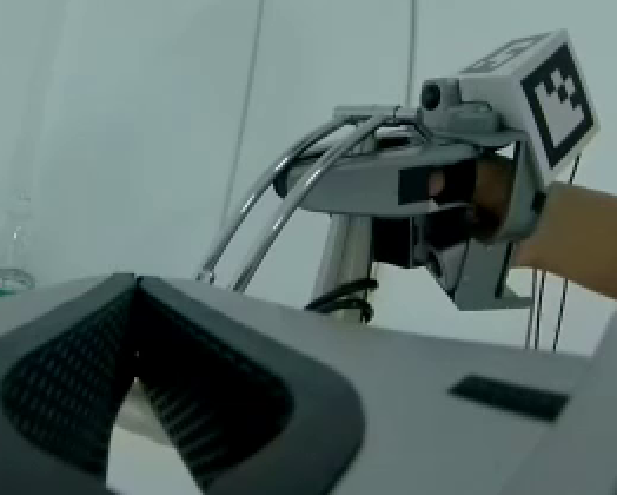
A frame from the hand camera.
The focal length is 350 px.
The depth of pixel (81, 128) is 20.6 in.
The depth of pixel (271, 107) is 23.5 in.
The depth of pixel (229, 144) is 23.5 in.
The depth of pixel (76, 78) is 19.5 in.
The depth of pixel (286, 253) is 26.1 in.
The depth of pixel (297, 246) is 26.2 in.
